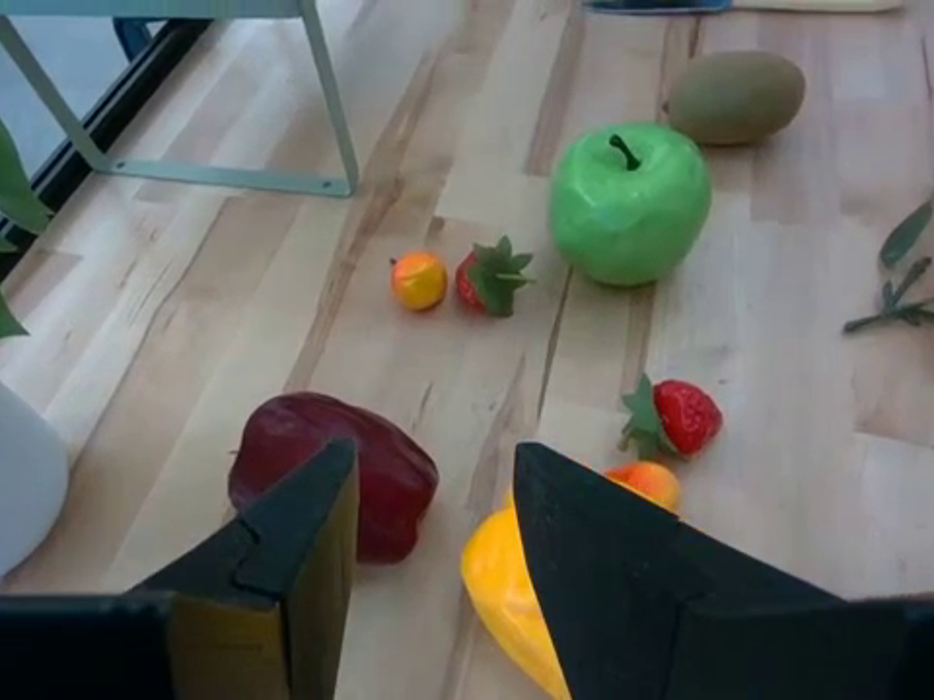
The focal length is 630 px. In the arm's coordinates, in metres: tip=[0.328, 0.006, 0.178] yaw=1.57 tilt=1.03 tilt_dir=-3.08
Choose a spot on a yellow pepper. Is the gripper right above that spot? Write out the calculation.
Yellow pepper: pixel (493, 560)
Spot straight below the gripper: (460, 681)
Gap right in the picture ≈ 0.015 m
Gap up in the picture ≈ 0.024 m
Picture right, in the arm's axes = (cos(yaw), sin(yaw)) = (cos(1.57), sin(1.57)) = (0.001, 1.000)
Picture up, in the arm's axes = (-sin(yaw), cos(yaw)) = (-1.000, 0.001)
Move = gap right × picture right + gap up × picture up = 0.015 × (0.001, 1.000) + 0.024 × (-1.000, 0.001) = (-0.024, 0.015) m
Target = tip + move = (0.328, 0.006) + (-0.024, 0.015) = (0.304, 0.021) m
Distance to move = √((-0.024)² + 0.015²) = 0.028 m
Lined up (within 0.02 m)? 0.028 ≥ 0.02, so no
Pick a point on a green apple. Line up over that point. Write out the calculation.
Green apple: pixel (631, 183)
Spot straight below the gripper: (460, 681)
Gap right in the picture ≈ 0.095 m
Gap up in the picture ≈ 0.185 m
Picture right, in the arm's axes = (cos(yaw), sin(yaw)) = (cos(1.57), sin(1.57)) = (0.001, 1.000)
Picture up, in the arm's axes = (-sin(yaw), cos(yaw)) = (-1.000, 0.001)
Move = gap right × picture right + gap up × picture up = 0.095 × (0.001, 1.000) + 0.185 × (-1.000, 0.001) = (-0.185, 0.095) m
Target = tip + move = (0.328, 0.006) + (-0.185, 0.095) = (0.143, 0.101) m
Distance to move = √((-0.185)² + 0.095²) = 0.208 m
Lined up to begin with (within 0.02 m)? 0.208 ≥ 0.02, so no
